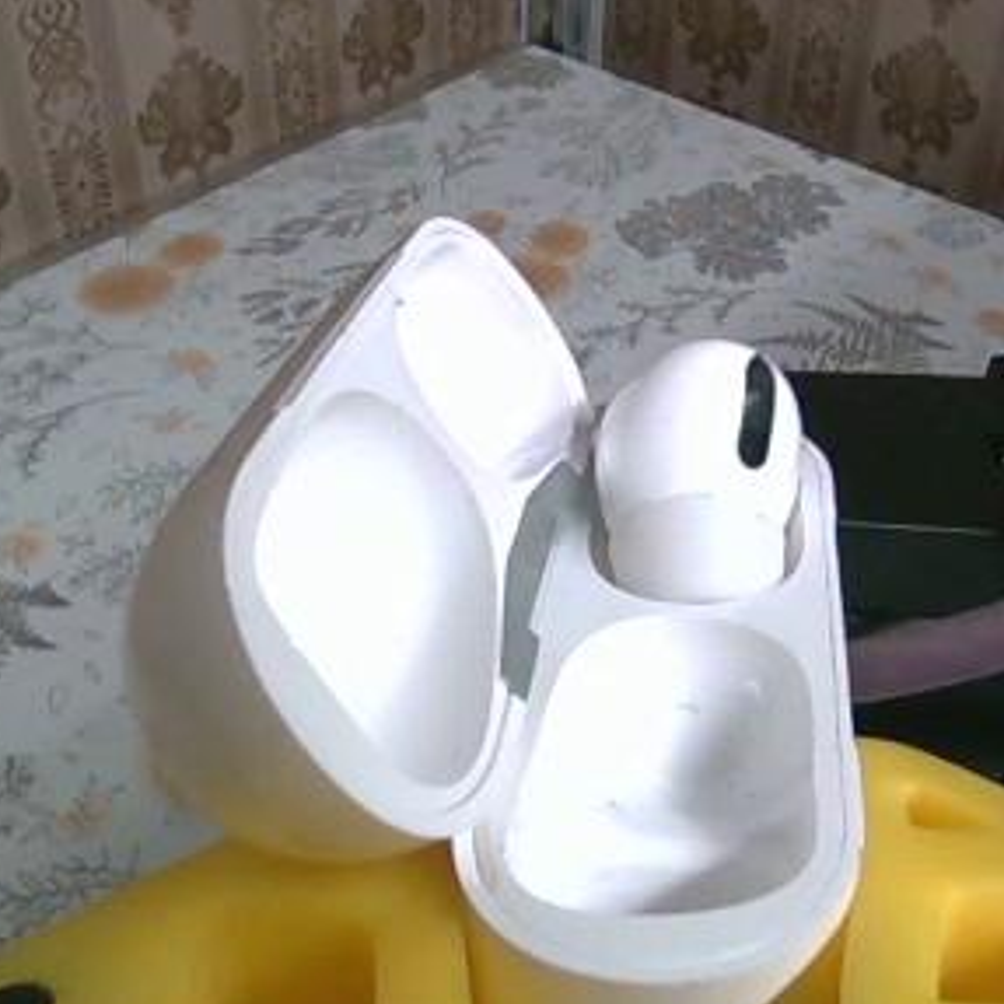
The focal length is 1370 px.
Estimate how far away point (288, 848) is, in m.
0.07
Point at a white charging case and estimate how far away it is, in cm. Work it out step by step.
Pixel: (386, 652)
Endpoints: (272, 387), (815, 961)
Span in pixels = √((815 − 272)² + (961 − 387)²) = 790 px
True span ≈ 4.0 cm
Distance from the camera = focal length × true span ÷ span in pixels = 1370 × 4.0 ÷ 790 = 6.9 cm
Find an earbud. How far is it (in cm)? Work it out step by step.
Pixel: (697, 453)
Endpoints: (596, 472), (799, 472)
Span in pixels = 799 − 596 = 203 px
True span ≈ 1.4 cm
Distance from the camera = focal length × true span ÷ span in pixels = 1370 × 1.4 ÷ 203 = 9.4 cm
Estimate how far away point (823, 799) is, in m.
0.07
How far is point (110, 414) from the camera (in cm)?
54.4
